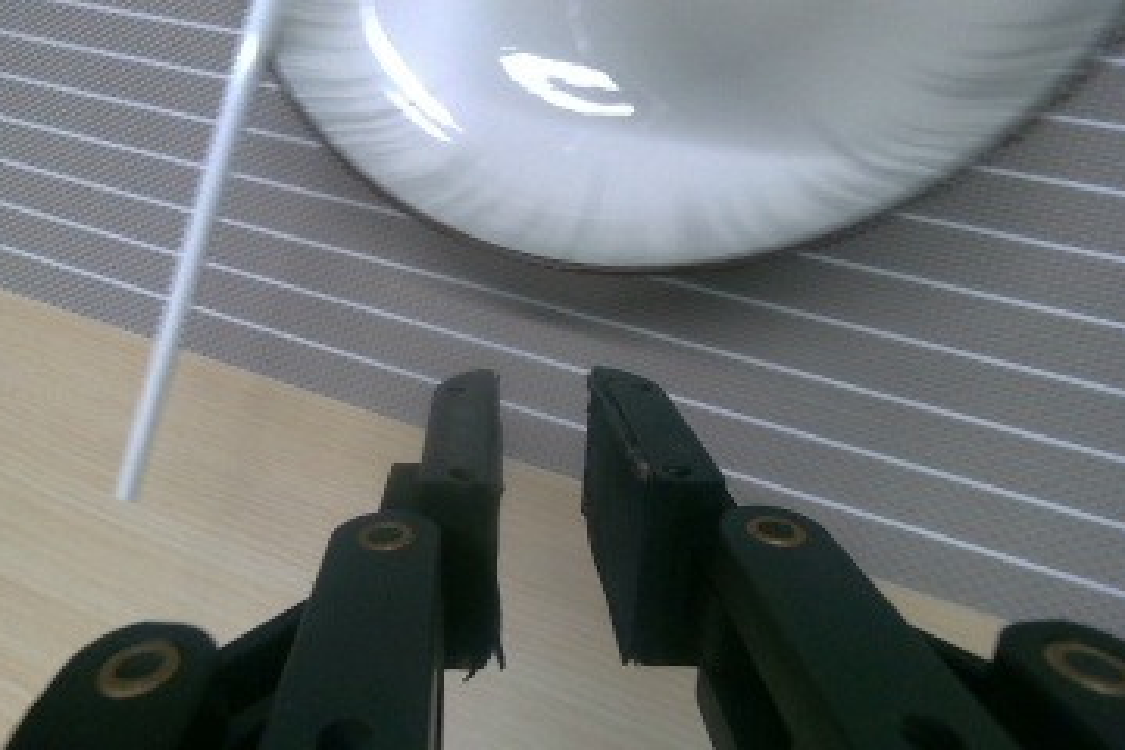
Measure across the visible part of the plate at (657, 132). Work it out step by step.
Real span ≈ 12.6 cm
Edge pixels: (323, 134), (1007, 134)
Span in pixels = 1007 − 323 = 684 px
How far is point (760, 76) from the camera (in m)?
0.14
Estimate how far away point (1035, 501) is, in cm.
13.8
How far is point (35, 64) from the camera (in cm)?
20.5
